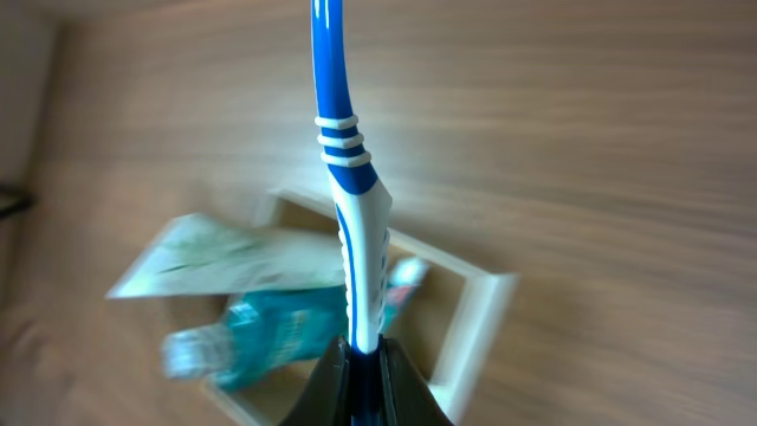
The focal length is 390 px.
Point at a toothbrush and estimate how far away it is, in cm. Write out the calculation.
Pixel: (358, 191)
Edge pixels: (332, 194), (384, 187)
Apparent span = √((384 − 332)² + (194 − 187)²) = 52 px
True span ≈ 1.2 cm
Depth = focal length × true span ÷ apparent span = 390 × 1.2 ÷ 52 = 9.0 cm
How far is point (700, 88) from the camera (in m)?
0.273
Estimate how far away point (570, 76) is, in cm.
31.4
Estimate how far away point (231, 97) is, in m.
0.503
